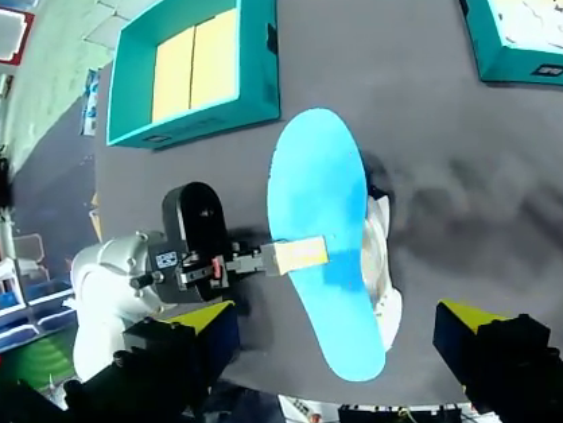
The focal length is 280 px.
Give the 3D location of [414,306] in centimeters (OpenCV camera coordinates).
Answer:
(22.1, 16.6, 43.3)

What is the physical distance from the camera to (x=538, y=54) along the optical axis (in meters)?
0.208

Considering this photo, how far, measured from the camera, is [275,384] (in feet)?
1.909

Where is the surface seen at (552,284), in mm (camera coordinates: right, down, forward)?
(457, 137, 313)

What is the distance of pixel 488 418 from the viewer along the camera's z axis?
1.733 feet

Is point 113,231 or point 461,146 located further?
point 113,231

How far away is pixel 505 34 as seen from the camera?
0.844 ft

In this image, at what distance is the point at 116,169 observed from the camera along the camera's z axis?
0.757m

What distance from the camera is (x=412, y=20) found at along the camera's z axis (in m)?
0.380

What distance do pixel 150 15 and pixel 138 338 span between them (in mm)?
689

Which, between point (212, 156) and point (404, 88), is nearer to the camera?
point (404, 88)

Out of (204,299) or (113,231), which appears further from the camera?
(113,231)

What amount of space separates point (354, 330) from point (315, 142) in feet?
0.556

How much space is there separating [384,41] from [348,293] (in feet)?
1.385

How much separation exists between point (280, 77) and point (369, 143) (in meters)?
0.213

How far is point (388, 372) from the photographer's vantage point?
0.463 m

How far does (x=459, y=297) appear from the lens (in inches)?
15.58

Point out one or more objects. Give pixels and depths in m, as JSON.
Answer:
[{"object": "insole", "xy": [323, 231], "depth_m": 0.230}]
